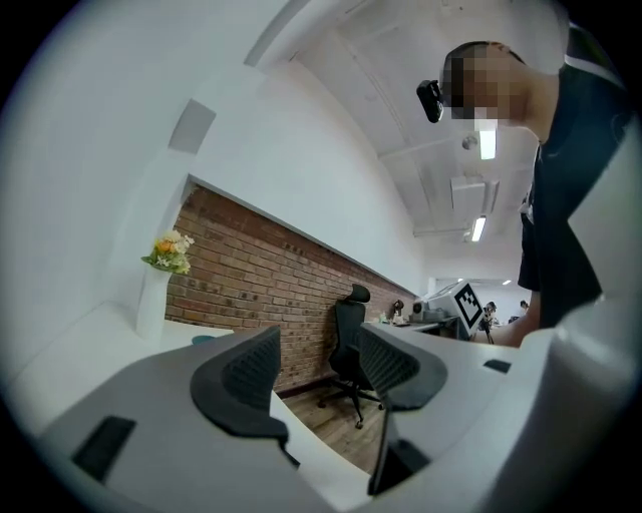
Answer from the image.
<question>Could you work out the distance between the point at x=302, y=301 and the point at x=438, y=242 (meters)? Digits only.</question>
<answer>5.01</answer>
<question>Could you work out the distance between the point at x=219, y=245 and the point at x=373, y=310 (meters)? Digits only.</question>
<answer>2.09</answer>
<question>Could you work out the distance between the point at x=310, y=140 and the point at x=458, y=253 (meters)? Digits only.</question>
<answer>5.10</answer>
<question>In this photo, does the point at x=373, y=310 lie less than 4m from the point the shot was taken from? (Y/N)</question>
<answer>Y</answer>
